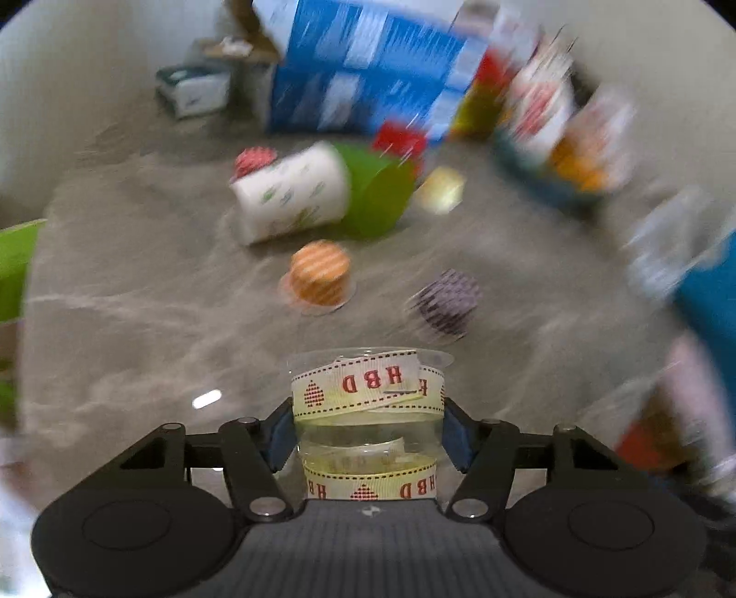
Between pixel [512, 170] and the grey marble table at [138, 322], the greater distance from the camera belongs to pixel [512, 170].
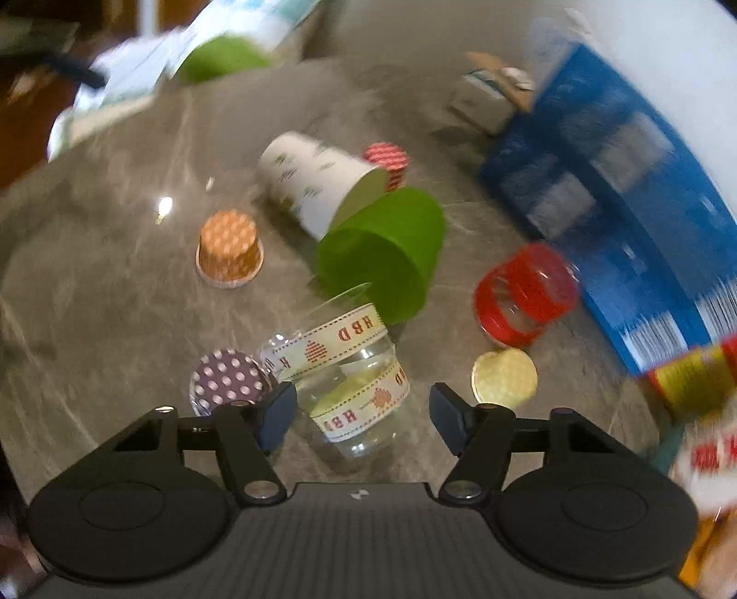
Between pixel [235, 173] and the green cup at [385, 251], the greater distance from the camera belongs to pixel [235, 173].
